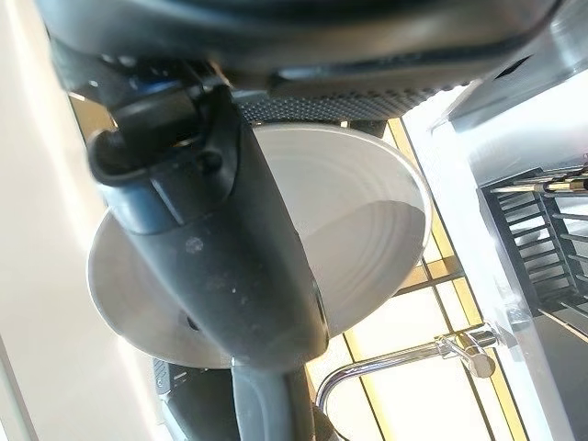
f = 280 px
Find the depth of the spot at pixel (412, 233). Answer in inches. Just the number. 6.3
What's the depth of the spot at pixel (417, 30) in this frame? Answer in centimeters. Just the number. 4.2
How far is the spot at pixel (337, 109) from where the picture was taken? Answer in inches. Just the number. 2.9
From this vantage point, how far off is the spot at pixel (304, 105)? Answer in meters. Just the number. 0.070
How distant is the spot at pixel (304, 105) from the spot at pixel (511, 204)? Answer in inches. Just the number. 19.9
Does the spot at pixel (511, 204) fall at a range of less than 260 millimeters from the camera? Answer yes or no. No
